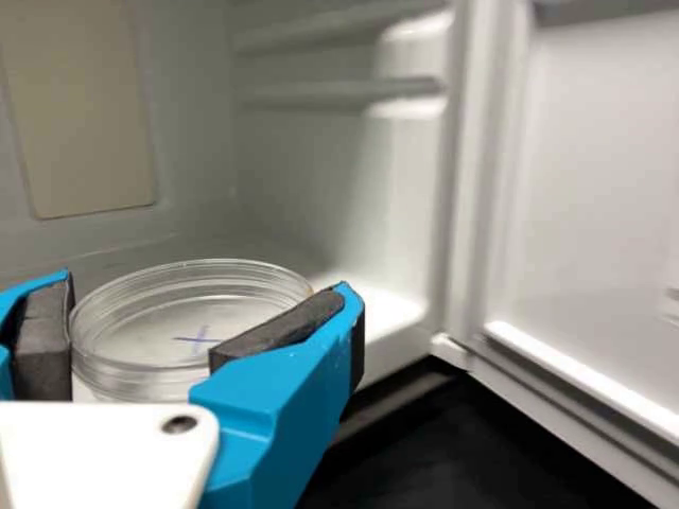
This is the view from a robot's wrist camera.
In terms of distance to the camera, between the surface at 352,200 and the surface at 173,180 the larger belongs to the surface at 173,180.
The camera is separated from the surface at 392,362 by 0.30 m.
Seen from the camera, the surface at 451,270 lies at a depth of 0.29 m.
The camera is separated from the surface at 515,111 by 0.23 m.
